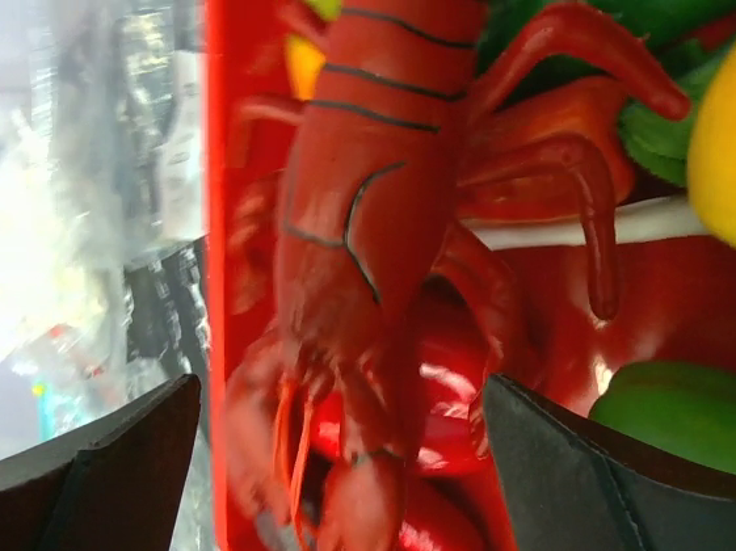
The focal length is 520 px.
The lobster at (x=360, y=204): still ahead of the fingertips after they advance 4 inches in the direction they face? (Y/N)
N
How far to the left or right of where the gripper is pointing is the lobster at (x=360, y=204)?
right: 0.2 inches
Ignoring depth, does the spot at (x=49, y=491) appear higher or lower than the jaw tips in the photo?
lower
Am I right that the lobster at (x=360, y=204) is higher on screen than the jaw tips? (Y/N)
Y
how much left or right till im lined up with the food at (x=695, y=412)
right: 3.4 inches
